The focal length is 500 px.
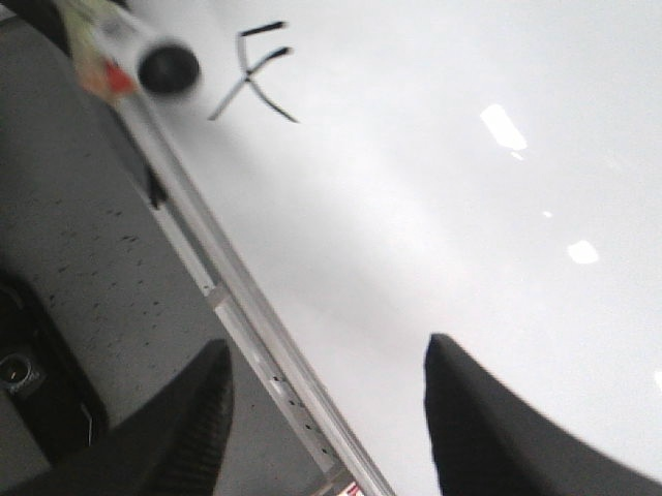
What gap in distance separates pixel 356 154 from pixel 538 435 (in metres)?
0.21

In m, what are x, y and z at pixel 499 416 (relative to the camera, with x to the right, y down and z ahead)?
(0.026, 0.028, 0.080)

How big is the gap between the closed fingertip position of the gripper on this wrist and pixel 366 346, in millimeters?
192

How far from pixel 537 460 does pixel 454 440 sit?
2.8cm

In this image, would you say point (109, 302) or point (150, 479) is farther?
point (109, 302)

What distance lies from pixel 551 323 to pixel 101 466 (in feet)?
0.75

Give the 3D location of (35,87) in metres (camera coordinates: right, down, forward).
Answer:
(-0.639, -0.320, 1.090)

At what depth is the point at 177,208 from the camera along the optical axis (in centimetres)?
32.8

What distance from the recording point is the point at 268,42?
28.0cm

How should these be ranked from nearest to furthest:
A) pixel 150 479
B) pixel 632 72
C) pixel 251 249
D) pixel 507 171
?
1. pixel 150 479
2. pixel 632 72
3. pixel 507 171
4. pixel 251 249

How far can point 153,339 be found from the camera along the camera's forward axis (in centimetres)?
106.2

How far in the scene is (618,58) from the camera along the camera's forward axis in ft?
0.67

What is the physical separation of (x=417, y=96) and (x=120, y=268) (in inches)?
38.05

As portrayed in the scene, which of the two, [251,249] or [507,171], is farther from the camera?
[251,249]

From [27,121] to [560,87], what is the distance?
1.15 m

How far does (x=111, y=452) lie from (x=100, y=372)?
106.7cm

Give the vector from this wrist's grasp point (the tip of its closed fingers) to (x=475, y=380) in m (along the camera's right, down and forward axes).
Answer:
(0.024, -0.006, -0.026)

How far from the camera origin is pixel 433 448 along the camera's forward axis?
0.11 metres

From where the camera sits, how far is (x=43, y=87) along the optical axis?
1.09 metres

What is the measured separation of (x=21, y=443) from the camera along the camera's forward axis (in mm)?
759

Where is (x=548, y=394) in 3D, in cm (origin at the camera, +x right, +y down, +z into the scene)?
(11.0, 8.1, 26.2)

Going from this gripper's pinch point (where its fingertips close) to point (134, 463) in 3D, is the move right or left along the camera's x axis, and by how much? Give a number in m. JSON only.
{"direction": "left", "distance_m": 0.027}

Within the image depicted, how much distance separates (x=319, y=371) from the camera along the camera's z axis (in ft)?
1.07

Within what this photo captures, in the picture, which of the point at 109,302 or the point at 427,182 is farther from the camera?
the point at 109,302

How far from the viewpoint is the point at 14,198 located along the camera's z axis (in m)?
1.04

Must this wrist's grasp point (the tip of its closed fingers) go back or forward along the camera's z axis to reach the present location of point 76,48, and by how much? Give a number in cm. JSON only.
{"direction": "forward", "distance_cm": 7.5}

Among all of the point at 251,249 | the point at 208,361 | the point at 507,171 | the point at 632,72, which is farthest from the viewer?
the point at 251,249
